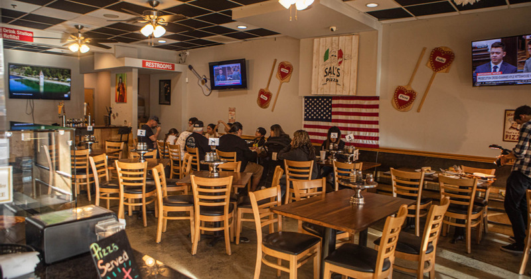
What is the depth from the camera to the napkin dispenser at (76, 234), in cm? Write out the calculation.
Edges: (25, 242), (117, 221)
Real span across the line of sight ≈ 36.7 cm
Apparent span = √((117 − 25)² + (242 − 221)²) = 94 px
Focal length ≈ 370 px
Distance from the camera = focal length × real span / apparent span = 370 × 36.7 / 94 = 144.5 cm
